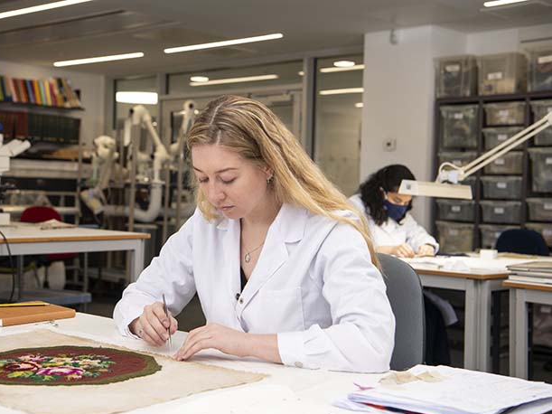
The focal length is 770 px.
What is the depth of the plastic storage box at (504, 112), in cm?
587.9
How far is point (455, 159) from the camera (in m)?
6.19
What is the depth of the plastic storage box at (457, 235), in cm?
616.4
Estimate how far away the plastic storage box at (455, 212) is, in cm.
618.8
